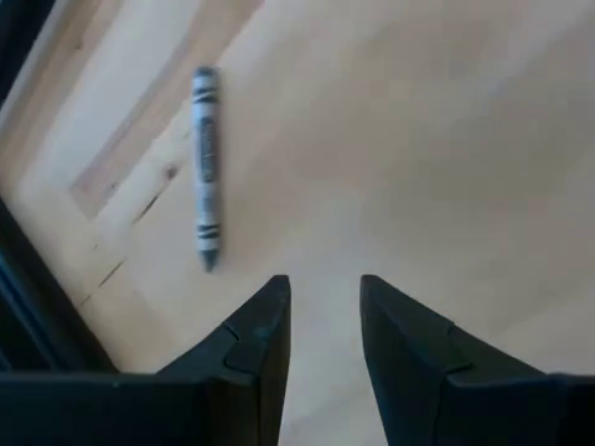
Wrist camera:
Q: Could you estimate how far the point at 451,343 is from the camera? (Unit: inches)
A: 2.6 in
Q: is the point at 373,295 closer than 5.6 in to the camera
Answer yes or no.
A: Yes
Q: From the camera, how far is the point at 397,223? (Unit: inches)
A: 6.1 in
